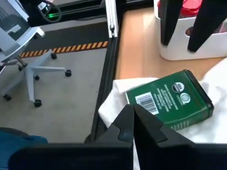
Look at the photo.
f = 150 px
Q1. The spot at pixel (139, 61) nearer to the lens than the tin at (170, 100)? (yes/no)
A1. no

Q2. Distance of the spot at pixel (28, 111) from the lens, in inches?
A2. The camera sees the spot at pixel (28, 111) at a depth of 53.9 in.

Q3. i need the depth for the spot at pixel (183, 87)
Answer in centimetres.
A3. The camera is separated from the spot at pixel (183, 87) by 17.0 cm.

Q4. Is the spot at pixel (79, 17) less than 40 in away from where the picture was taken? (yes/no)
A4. yes

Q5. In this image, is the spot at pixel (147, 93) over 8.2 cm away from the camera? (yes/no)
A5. yes

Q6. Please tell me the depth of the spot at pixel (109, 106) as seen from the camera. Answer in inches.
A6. Looking through the camera, the spot at pixel (109, 106) is about 8.2 in away.

